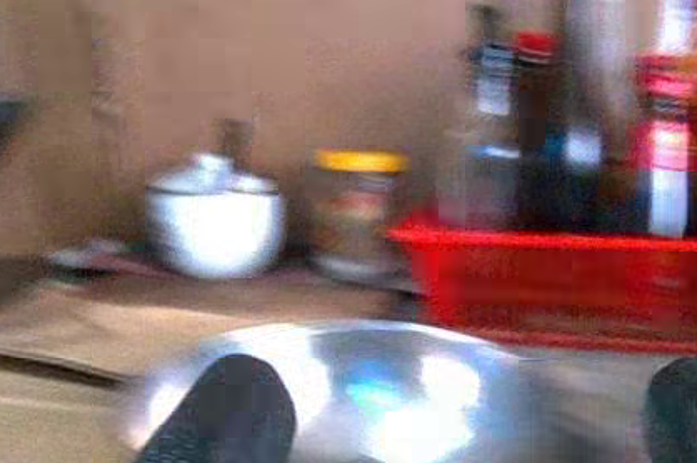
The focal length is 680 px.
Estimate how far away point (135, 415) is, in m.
0.231
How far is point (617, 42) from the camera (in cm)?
49.8
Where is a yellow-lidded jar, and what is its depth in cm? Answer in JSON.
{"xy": [354, 185], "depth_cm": 59.1}
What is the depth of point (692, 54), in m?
0.501
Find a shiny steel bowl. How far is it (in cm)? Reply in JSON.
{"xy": [424, 427], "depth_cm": 25.7}
